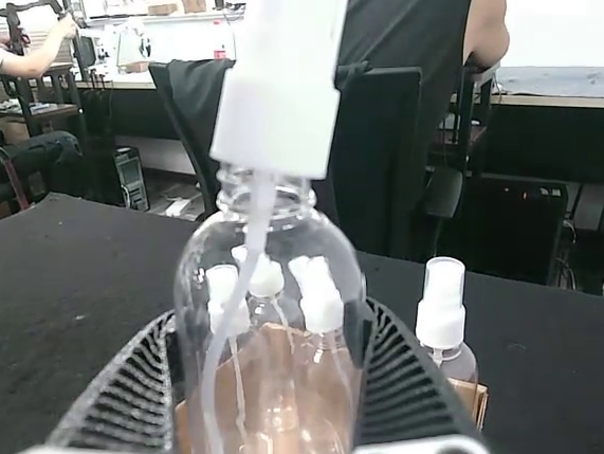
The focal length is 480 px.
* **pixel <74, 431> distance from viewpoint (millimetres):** 81
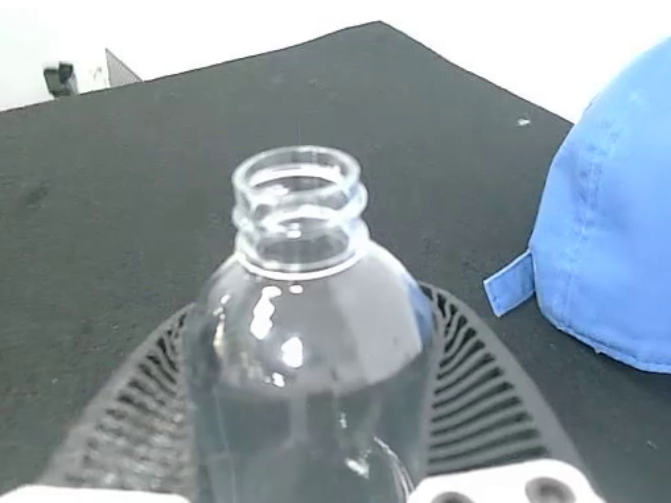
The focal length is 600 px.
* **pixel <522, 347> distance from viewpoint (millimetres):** 258
